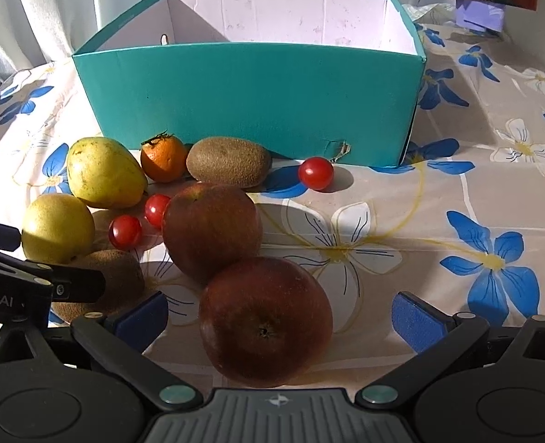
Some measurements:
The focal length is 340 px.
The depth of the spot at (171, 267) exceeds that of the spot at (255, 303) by 7.9 cm.
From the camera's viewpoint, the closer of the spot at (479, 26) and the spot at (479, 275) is the spot at (479, 275).
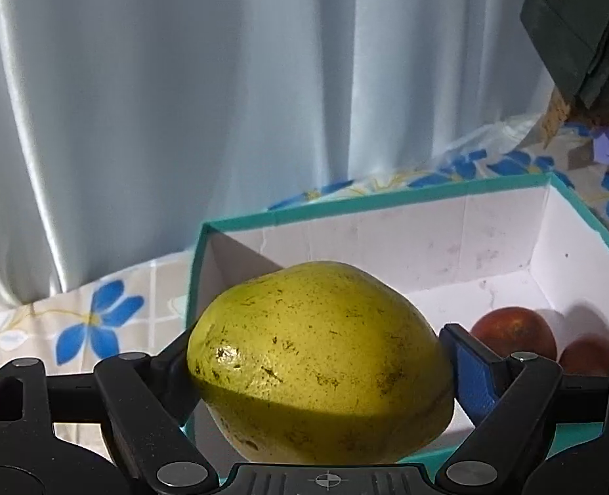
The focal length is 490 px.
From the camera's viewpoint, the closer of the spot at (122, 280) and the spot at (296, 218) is the spot at (296, 218).
